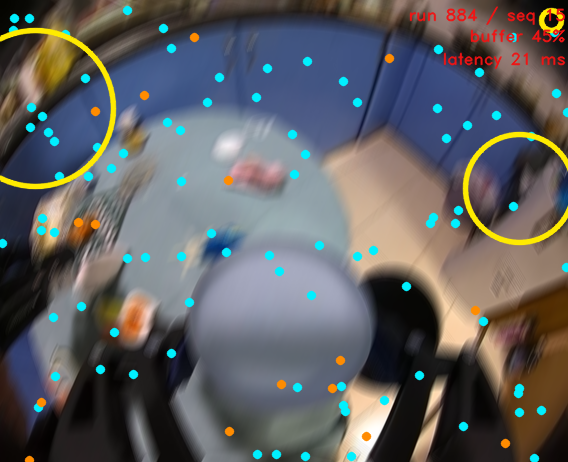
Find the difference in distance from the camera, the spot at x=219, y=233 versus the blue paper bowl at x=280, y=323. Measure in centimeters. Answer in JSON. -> {"answer_cm": 15.2}
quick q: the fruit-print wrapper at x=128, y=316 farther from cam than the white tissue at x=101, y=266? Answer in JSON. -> {"answer": false}
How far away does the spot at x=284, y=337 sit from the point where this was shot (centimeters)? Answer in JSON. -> {"answer_cm": 7.2}
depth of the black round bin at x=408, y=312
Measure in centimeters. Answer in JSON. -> {"answer_cm": 41.9}
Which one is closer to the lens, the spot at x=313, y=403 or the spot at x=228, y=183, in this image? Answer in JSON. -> {"answer": "spot at x=313, y=403"}
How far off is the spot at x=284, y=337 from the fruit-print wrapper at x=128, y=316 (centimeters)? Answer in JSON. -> {"answer_cm": 16.0}
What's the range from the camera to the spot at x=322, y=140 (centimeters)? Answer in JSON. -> {"answer_cm": 96.5}
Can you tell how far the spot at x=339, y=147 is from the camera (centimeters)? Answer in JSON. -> {"answer_cm": 112.3}
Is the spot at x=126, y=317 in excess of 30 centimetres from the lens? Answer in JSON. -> {"answer": false}
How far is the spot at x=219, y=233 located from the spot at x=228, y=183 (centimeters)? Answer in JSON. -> {"answer_cm": 7.5}
